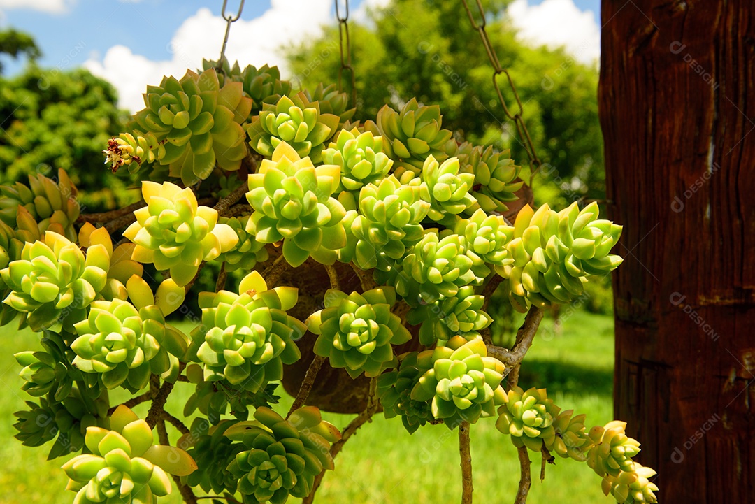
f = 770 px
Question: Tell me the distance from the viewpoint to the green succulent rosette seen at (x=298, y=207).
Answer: 49.7 cm

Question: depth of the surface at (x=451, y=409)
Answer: 54.1 cm

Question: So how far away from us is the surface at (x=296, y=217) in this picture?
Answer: 50.2 cm

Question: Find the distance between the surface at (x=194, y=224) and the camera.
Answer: 49.5 cm

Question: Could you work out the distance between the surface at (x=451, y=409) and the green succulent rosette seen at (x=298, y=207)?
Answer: 18.0 cm

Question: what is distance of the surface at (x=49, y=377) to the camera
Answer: 55.4 cm

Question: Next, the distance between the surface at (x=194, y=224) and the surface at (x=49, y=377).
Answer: 17.1 cm

